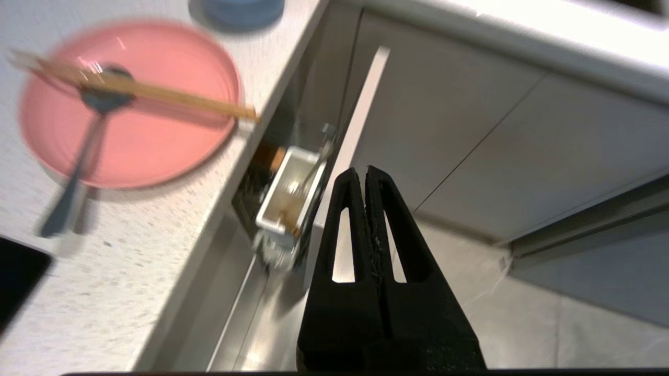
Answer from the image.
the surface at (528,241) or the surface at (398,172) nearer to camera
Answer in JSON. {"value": "surface at (398,172)"}
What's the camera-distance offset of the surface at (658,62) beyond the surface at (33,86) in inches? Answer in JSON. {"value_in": 5.3}
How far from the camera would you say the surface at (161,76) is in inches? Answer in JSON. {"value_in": 15.1}
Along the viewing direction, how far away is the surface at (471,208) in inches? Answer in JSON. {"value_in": 40.1}
